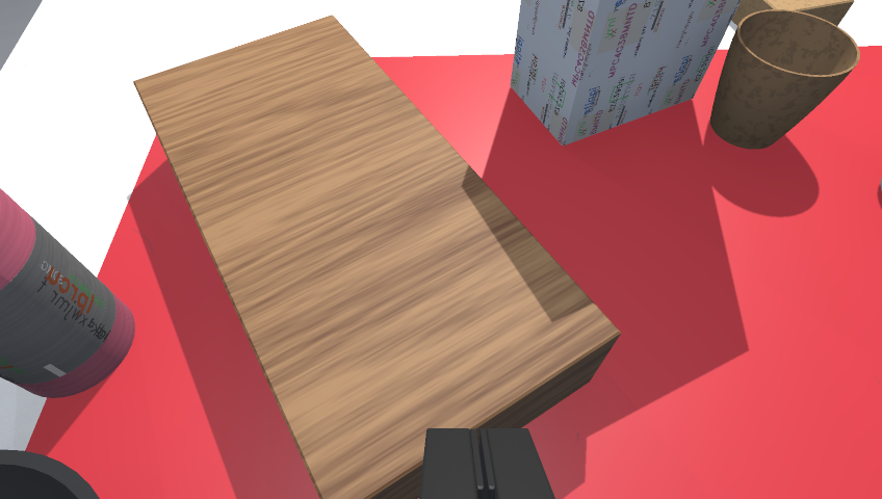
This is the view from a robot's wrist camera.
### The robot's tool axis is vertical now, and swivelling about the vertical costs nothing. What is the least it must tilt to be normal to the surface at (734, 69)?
83 deg

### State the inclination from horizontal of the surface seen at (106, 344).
89 deg

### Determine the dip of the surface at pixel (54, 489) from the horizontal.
56 deg

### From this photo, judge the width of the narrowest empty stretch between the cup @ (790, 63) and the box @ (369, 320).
13.9cm

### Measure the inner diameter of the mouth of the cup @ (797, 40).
4.9cm

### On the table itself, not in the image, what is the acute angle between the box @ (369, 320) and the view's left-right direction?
58 deg

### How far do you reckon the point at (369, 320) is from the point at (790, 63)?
25.2cm

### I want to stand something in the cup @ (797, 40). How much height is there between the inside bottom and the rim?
4.8cm

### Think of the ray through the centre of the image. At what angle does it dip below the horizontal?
55 deg

